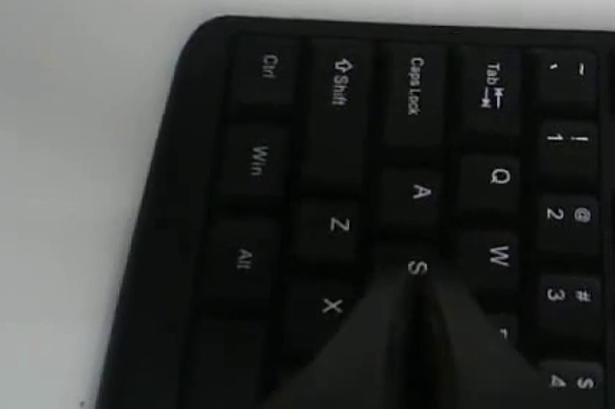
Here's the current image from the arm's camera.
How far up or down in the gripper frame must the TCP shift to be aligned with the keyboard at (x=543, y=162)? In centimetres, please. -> Up 1.2 cm.
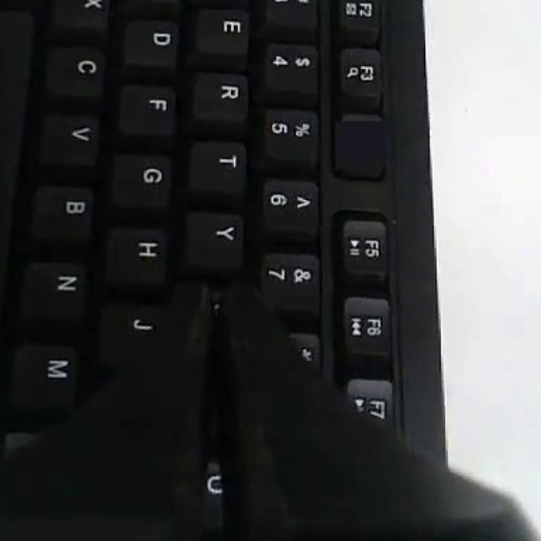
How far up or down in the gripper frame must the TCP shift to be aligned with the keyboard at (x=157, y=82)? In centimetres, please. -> Up 3.2 cm.
